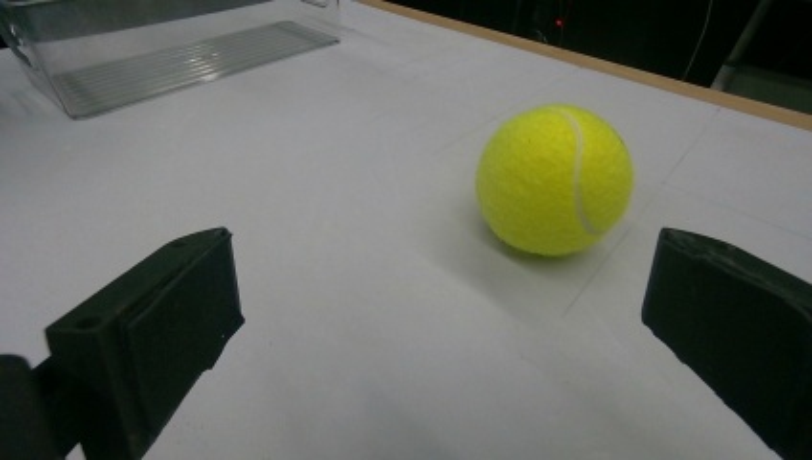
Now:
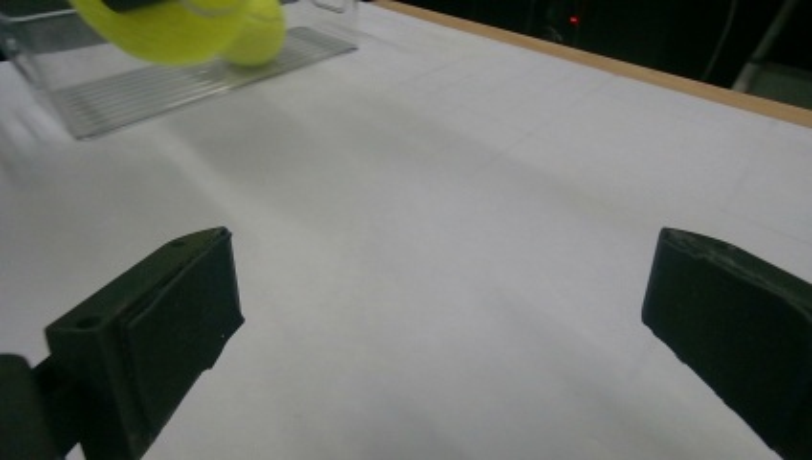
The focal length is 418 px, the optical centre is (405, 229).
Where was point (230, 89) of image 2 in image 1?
[217, 76]
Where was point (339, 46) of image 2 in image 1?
[323, 39]
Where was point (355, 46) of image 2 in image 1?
[337, 39]
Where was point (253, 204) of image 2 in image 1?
[236, 174]
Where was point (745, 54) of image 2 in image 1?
[722, 58]
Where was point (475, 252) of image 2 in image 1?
[436, 214]
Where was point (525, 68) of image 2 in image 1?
[496, 60]
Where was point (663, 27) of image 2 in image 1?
[643, 30]
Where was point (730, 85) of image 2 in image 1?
[708, 85]
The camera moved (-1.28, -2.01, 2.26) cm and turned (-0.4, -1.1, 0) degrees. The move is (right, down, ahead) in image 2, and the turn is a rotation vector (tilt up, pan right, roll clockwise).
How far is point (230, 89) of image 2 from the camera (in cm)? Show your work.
Same point in image 1: (217, 76)
Lens distortion: small
With the camera's turn undone = (217, 76) rotated by (0.4, 1.1, 0) degrees = (226, 74)
Disparity in y = 74 - 89 = -15 px
Pixels from centre = 74 - 229 = -155 px
Depth = (focal length * move down - pixels from centre * move ahead) / disparity = (418 * (-2.01) - (-155) * 2.26) / (-15) = (-840.18 - (-350.3)) / (-15) = -489.88 / (-15) = 32.7 cm
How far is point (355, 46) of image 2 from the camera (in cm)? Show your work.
Same point in image 1: (337, 39)
Lens distortion: small
With the camera's turn undone = (337, 39) rotated by (0.4, 1.1, 0) degrees = (345, 36)
Disparity in x = 345 - 355 = -10 px
Pixels from centre = 345 - 405 = -60 px
Depth = (focal length * move right - pixels from centre * move ahead) / disparity = (418 * (-1.28) - (-60) * 2.26) / (-10) = (-535.04 - (-135.6)) / (-10) = -399.44 / (-10) = 39.9 cm
